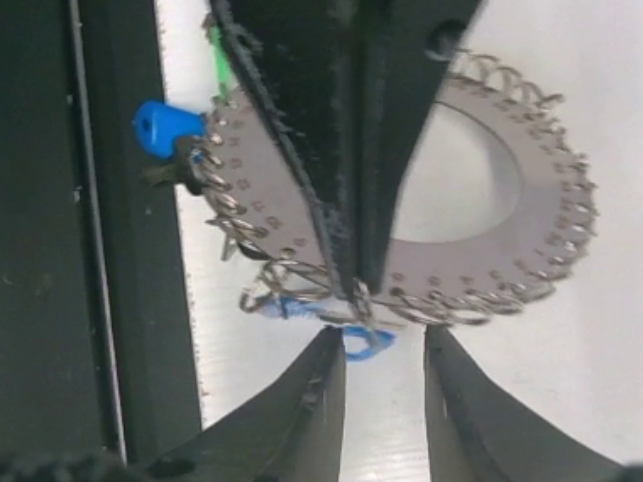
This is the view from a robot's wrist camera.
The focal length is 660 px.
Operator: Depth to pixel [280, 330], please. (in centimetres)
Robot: 27.2 cm, roughly.
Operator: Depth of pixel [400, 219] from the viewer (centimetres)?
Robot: That's 27.5 cm.
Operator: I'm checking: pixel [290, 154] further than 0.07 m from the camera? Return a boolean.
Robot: true
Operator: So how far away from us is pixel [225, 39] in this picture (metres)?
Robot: Approximately 0.115 m.
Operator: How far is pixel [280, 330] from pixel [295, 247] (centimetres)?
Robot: I'd say 8.5 cm.
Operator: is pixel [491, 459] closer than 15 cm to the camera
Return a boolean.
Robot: true
